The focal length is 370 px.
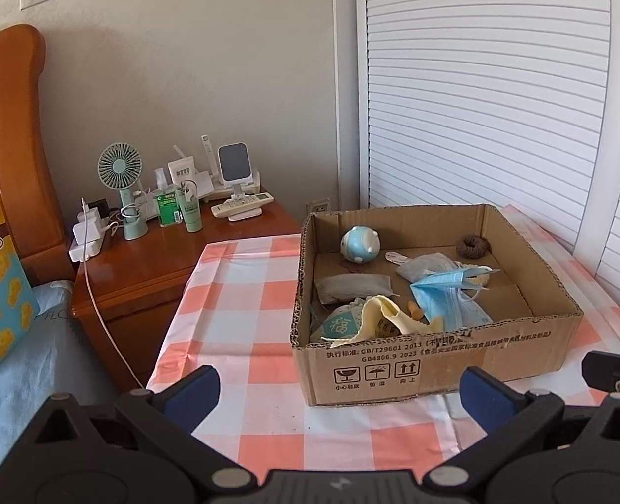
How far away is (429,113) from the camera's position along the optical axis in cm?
76.3

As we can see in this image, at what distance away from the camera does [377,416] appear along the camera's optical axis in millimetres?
286

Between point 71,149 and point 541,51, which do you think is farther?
point 71,149

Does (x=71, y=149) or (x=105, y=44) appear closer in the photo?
(x=105, y=44)

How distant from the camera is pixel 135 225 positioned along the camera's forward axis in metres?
0.744

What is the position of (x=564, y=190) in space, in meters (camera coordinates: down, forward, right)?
(-0.109, 0.496, 0.412)

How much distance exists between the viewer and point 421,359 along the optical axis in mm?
268

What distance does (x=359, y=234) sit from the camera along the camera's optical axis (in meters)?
0.442

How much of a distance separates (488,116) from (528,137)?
0.100 meters

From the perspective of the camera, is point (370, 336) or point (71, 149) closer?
point (370, 336)

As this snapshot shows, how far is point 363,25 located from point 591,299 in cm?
88.4

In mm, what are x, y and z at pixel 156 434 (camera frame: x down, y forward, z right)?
(39, 70, -35)

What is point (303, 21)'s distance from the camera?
87.3 centimetres

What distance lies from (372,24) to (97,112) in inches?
28.99

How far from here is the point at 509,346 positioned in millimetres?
262

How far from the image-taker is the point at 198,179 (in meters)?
0.881

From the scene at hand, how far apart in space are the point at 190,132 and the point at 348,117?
452mm
